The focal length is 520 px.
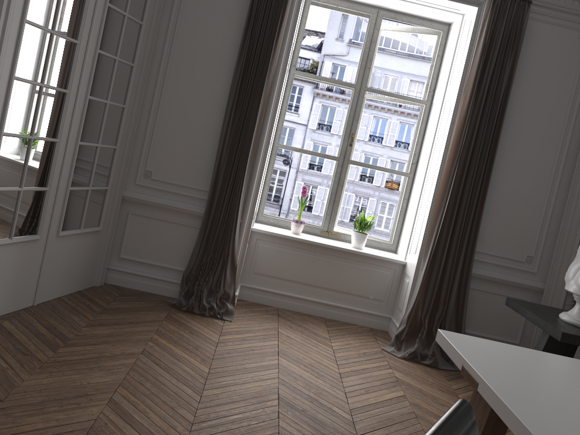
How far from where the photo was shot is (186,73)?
4320mm

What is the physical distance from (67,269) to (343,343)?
2.26 m

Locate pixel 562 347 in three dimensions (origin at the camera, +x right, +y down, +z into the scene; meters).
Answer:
(1.81, 0.86, 3.52)

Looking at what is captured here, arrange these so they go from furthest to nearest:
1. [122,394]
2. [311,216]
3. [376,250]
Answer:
[311,216] → [376,250] → [122,394]

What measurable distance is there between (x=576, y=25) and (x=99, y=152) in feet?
13.5

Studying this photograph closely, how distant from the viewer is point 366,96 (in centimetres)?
549

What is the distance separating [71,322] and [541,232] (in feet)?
12.6

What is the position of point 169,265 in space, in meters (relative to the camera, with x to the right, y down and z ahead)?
(-1.04, 0.41, 4.51)

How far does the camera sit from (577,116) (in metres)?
4.44

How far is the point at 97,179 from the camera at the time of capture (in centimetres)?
399

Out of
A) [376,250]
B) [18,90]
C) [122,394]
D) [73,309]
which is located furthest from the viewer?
[376,250]

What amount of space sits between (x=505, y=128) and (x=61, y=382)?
384 cm

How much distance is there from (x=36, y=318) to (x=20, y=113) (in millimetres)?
1351

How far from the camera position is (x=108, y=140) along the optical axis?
3993mm

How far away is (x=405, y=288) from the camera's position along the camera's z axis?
4744mm

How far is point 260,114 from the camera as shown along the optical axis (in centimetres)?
426

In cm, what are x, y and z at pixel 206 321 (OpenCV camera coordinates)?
(-66, 81, 414)

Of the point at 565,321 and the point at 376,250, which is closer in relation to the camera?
the point at 565,321

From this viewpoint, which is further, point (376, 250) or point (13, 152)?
point (376, 250)

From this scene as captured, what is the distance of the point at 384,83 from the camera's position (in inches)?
308

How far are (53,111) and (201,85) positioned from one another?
135 centimetres

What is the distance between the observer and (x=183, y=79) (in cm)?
432

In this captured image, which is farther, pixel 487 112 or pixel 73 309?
pixel 487 112
